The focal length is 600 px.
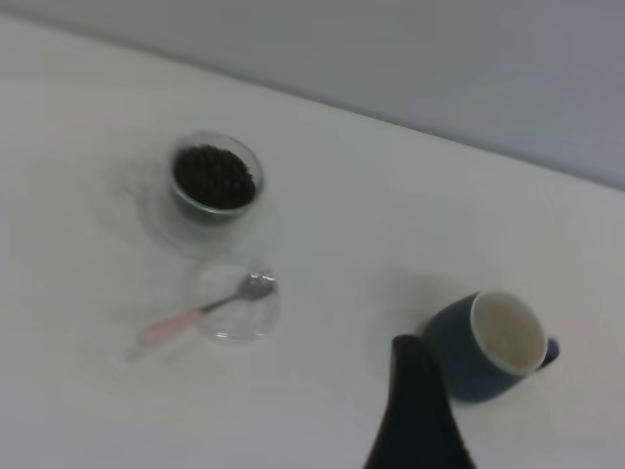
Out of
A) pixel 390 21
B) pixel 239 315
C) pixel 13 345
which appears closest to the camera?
pixel 13 345

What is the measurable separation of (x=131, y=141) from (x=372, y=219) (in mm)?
264

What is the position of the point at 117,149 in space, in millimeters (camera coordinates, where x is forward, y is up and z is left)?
(574, 89, 192)

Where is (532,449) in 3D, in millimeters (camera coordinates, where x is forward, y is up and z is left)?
(591, -204, -209)

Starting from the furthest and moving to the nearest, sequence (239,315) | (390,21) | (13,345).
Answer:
(390,21), (239,315), (13,345)

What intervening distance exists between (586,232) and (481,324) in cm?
36.4

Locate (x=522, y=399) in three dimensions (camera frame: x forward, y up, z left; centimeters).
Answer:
(61.8, -16.2, -20.9)

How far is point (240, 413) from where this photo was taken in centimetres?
48.9

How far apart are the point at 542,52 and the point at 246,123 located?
340 mm

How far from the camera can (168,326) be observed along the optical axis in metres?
0.501

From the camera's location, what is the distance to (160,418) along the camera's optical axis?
18.18 inches

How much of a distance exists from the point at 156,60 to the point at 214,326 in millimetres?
316

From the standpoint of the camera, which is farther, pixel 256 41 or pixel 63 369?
pixel 256 41

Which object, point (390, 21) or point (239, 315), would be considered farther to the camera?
point (390, 21)

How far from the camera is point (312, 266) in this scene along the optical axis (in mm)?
594

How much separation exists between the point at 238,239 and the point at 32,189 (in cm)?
18.2

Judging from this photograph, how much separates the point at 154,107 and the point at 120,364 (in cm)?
27.8

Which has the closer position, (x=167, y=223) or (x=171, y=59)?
(x=167, y=223)

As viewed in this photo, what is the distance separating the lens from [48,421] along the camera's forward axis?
1.408ft

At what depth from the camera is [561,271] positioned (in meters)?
0.747

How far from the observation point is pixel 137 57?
2.117 feet

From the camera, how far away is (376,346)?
576mm

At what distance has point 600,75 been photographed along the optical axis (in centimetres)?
70.9
